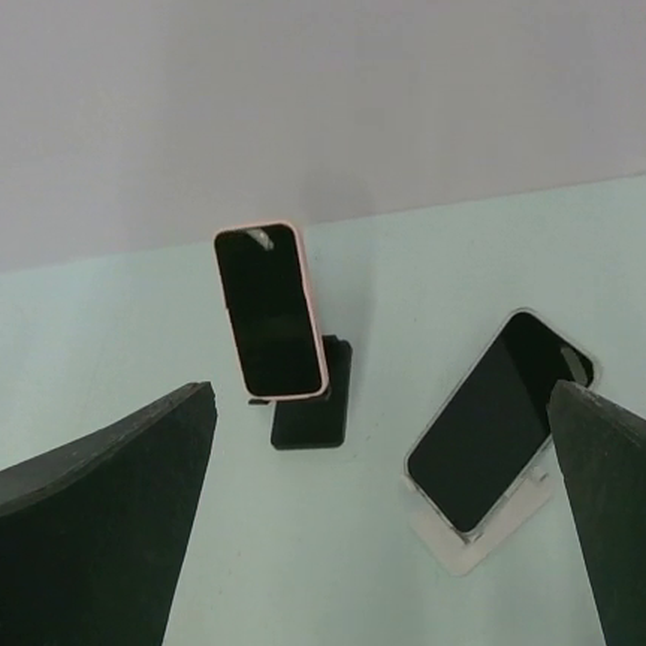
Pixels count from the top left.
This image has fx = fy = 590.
How far to go forward till I'm level with the pink-cased phone? Use cm. Roughly is fine.
27
Along the gripper's forward direction, how far do the fingertips have left to the black stand @ x=310, y=423? Use cm. Roughly is fine.
19
Do I correct left or right to get aligned with the pink-cased phone?
left
Where does the black stand @ x=310, y=423 sit, left or right, with respect to the gripper?
left
